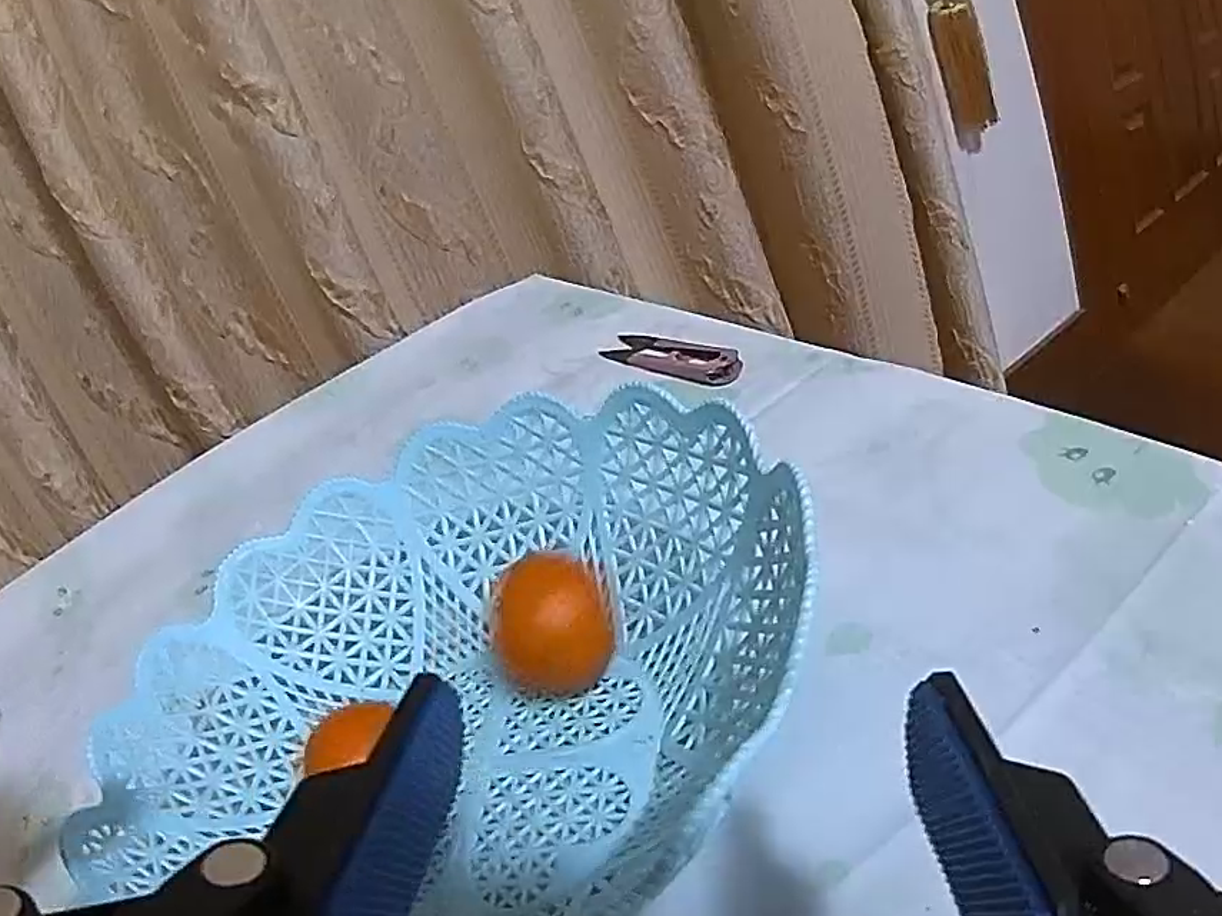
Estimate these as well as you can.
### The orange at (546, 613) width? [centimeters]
3.2

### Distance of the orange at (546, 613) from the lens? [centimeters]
22.1

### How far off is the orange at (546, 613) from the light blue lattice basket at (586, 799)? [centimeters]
4.8

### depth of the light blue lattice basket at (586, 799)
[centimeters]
20.7

